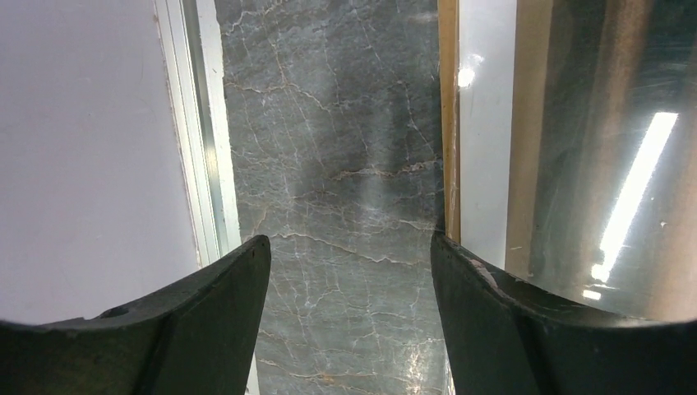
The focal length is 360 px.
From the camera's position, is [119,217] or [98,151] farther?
[119,217]

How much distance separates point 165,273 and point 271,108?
0.575 feet

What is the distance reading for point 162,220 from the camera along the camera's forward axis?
0.817ft

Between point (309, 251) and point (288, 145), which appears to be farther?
point (309, 251)

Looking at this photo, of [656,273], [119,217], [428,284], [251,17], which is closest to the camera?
[656,273]

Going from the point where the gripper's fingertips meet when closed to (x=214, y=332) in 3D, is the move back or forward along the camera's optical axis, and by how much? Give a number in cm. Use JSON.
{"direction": "back", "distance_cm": 6.1}

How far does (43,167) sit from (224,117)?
0.096 m

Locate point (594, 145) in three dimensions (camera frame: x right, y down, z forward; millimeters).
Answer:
(77, -17, 113)

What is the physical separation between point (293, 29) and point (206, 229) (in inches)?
7.00

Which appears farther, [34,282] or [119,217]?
[119,217]

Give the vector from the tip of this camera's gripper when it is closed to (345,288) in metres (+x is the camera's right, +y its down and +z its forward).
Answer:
(-0.002, 0.027, 0.032)

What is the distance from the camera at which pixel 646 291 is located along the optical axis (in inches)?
4.91

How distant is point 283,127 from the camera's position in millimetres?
156

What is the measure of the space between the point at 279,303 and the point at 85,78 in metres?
0.159

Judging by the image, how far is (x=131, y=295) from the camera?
0.777 ft

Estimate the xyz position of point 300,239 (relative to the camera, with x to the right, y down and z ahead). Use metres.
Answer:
(-0.027, 0.020, 0.179)

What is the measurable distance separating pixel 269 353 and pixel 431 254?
5.56 inches

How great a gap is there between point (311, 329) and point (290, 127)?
0.382 ft

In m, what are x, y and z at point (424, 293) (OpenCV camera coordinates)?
(0.033, 0.044, 0.164)

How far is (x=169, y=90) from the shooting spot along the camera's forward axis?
0.763 ft

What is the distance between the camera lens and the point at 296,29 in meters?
0.136

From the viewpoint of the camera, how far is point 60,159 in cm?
18.0

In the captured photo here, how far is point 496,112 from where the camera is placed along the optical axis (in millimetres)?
121

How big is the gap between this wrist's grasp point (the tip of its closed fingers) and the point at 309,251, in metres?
0.038

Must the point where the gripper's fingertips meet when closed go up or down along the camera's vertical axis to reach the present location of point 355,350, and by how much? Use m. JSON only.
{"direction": "down", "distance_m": 0.066}

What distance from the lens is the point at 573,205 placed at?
12.3cm

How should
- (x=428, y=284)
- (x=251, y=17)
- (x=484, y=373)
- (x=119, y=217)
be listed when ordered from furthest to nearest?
(x=119, y=217) → (x=428, y=284) → (x=251, y=17) → (x=484, y=373)
